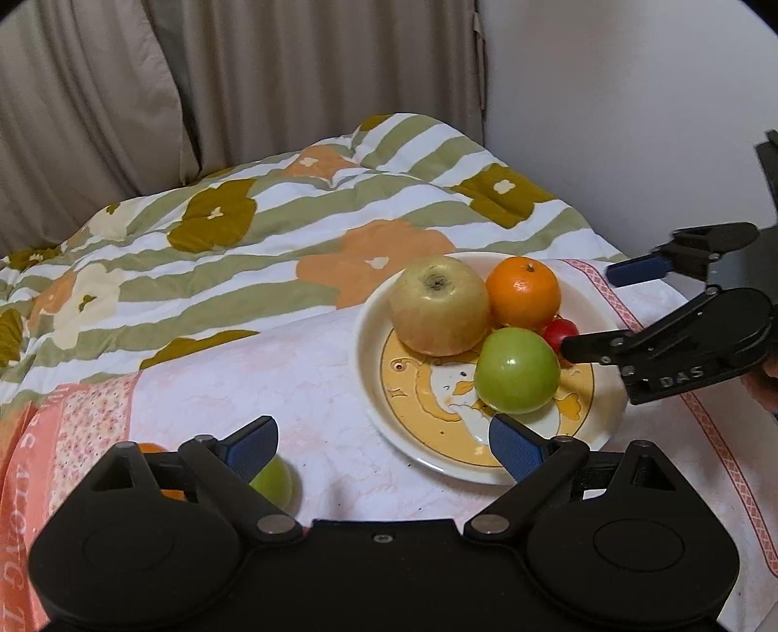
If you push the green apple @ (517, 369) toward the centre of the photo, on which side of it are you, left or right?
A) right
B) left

A) right

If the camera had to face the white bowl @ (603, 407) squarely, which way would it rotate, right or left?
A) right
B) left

A) right

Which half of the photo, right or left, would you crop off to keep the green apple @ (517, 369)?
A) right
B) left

B) left

